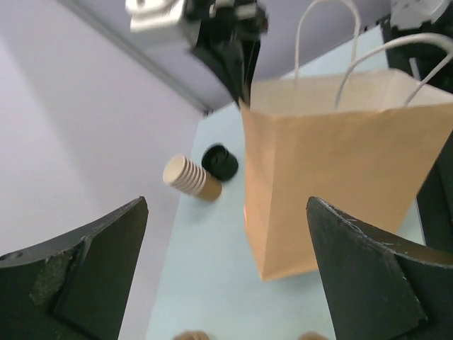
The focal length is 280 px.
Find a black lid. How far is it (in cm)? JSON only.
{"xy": [219, 162], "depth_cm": 79.6}
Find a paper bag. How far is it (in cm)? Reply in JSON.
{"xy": [364, 156], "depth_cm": 30.0}
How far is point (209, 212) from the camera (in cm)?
82.2
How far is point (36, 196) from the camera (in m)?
0.66
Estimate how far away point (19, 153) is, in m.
0.66
